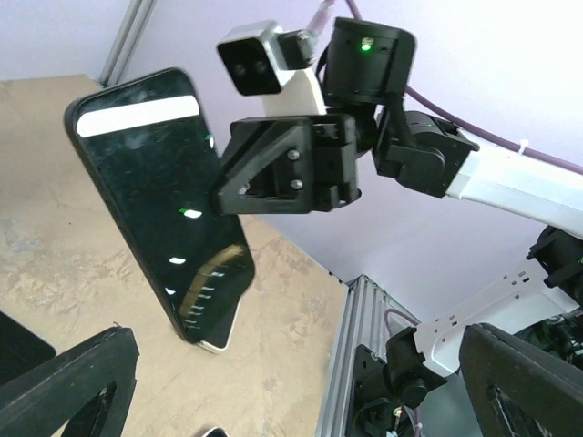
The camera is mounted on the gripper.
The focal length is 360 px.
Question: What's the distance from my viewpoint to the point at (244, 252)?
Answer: It's roughly 240 mm from the lens.

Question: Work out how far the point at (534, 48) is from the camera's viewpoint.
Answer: 590 mm, roughly.

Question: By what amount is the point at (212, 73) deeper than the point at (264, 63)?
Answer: It's 498 mm deeper.

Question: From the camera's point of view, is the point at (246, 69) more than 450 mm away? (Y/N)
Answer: N.

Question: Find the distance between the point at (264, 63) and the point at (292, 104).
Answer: About 37 mm, straight-line.

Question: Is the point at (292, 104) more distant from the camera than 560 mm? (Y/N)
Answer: N.

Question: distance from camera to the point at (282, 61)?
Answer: About 234 mm.

